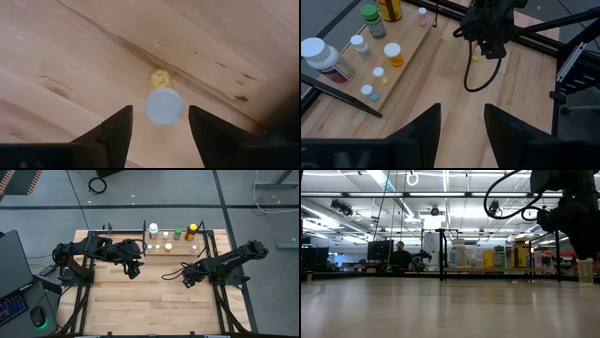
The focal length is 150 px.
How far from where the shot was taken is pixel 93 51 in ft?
0.502

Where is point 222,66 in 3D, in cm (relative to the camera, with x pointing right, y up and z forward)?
(7.7, 1.9, 15.4)

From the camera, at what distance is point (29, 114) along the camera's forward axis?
0.609ft

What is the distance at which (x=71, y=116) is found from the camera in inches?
7.24

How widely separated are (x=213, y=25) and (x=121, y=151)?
5.22 inches

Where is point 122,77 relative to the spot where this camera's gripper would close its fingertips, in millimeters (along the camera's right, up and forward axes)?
(-37, 27, 53)

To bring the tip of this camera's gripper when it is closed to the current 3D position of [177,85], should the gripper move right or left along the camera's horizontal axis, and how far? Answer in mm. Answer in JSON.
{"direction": "right", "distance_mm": 21}

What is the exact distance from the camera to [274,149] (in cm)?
4.2

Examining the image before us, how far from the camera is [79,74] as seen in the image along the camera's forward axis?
163 mm

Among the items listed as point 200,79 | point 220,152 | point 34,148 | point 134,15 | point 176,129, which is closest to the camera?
point 34,148

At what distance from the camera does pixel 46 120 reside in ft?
0.616

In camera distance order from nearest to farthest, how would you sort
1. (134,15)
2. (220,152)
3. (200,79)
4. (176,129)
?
(220,152)
(134,15)
(200,79)
(176,129)

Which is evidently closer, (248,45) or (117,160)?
(117,160)

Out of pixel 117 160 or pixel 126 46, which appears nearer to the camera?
pixel 117 160

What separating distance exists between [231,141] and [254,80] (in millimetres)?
129

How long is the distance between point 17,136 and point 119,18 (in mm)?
205

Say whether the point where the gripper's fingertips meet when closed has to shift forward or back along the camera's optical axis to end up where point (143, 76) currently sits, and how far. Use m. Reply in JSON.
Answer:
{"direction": "forward", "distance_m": 0.052}

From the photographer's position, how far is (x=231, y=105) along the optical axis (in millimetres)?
170

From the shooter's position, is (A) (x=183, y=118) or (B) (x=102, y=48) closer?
(B) (x=102, y=48)

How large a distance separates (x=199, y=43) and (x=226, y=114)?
0.298 feet

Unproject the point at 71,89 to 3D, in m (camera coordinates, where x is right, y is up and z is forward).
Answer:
(-0.086, -0.004, 0.170)

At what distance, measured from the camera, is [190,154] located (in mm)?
200

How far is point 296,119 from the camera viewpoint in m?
0.153

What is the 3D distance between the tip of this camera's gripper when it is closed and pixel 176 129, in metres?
0.088

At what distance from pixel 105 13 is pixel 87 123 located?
0.127 meters

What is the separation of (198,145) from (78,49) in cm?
13.9

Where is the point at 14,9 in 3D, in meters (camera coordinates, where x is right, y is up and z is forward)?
(-0.125, 0.071, 0.141)
